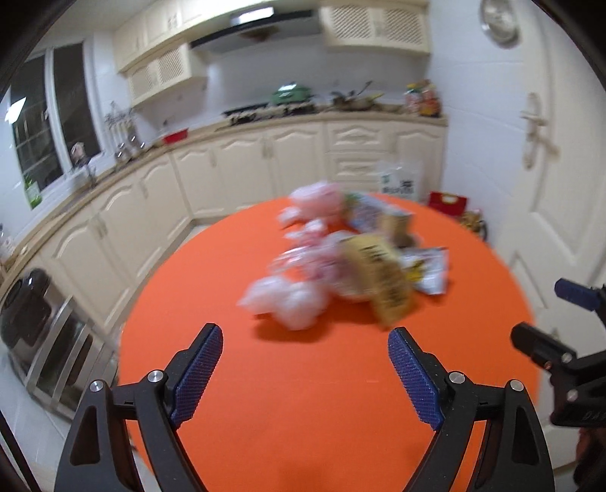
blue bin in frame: No
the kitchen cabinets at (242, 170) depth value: 179 centimeters
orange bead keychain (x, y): Not in frame
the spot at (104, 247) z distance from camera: 99 centimeters
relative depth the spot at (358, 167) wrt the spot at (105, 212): 60 centimeters
